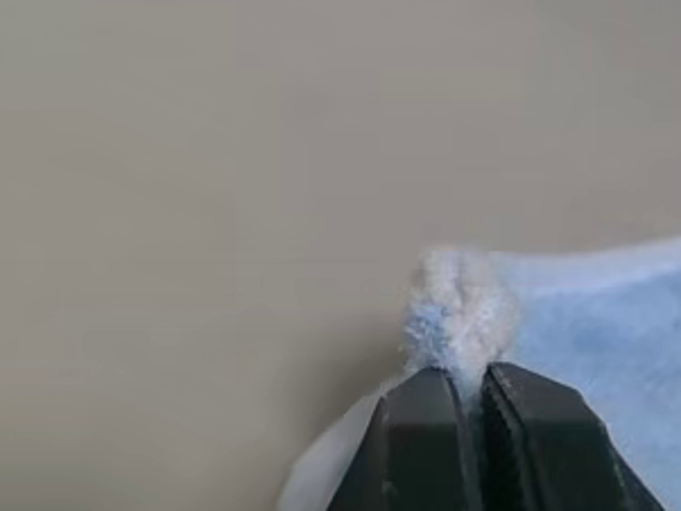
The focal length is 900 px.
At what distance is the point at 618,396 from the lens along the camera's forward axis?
0.413 feet

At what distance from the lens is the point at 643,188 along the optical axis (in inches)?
10.27

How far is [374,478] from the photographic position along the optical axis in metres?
0.071

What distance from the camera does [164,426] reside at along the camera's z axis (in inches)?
4.90

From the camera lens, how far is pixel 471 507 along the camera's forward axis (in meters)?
0.068
